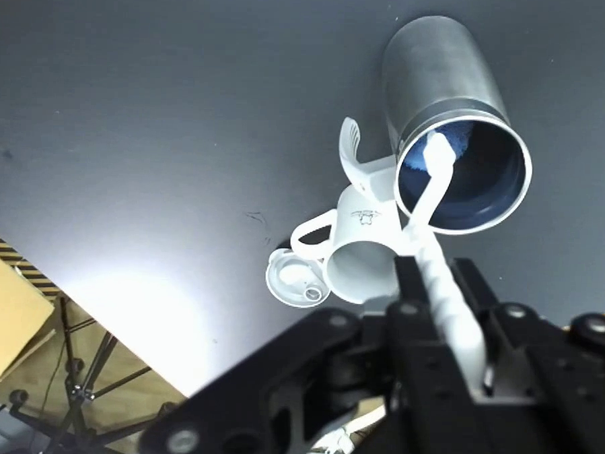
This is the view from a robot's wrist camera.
Q1. Quick one: the mug @ x=364, y=230 or the lid @ x=292, y=276, which is farther out from the camera?
A1. The lid.

Q2. Looking at this photo, what's the depth of the flask @ x=445, y=67, in centimeters?
A2. About 36.5 cm.

Q3. How far away does the brush @ x=431, y=256 sit from the point where this was shot, in centimeters?
A3. About 16.2 cm.

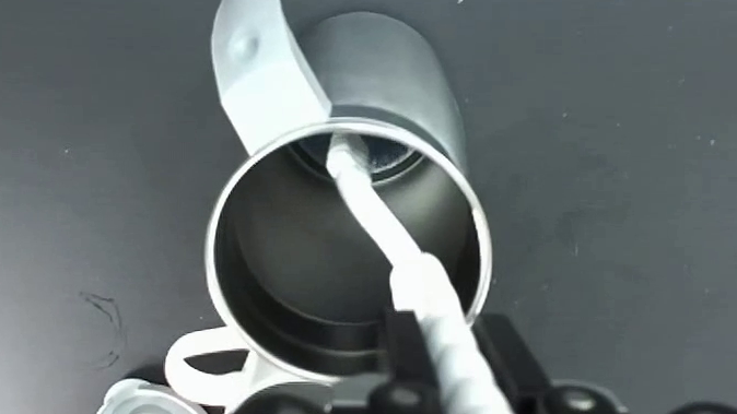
Q4. Quick one: point x=607, y=202 or the white mug @ x=198, y=383, which is farther out from the camera?
A4. Point x=607, y=202.

Q5. Looking at this photo, what's the depth of point x=605, y=203, in centimeters?
A5. About 47.9 cm.

Q6. How far away does point x=702, y=203 sit from the point where this was shot, in centimeters?
A6. About 47.9 cm.

